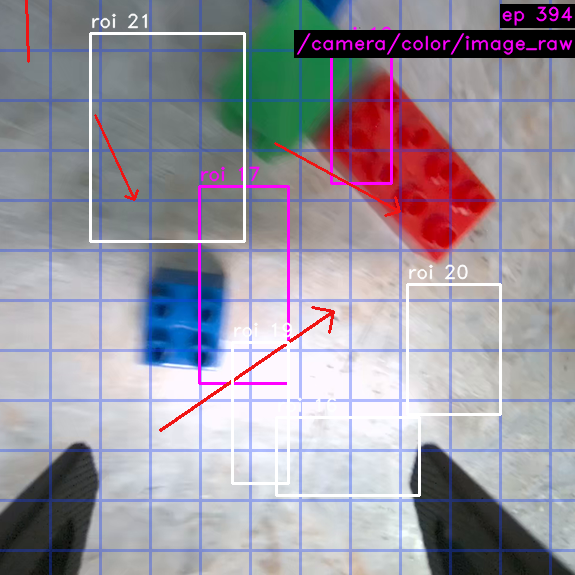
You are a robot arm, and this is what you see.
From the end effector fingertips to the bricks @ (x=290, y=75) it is 10.4 centimeters.
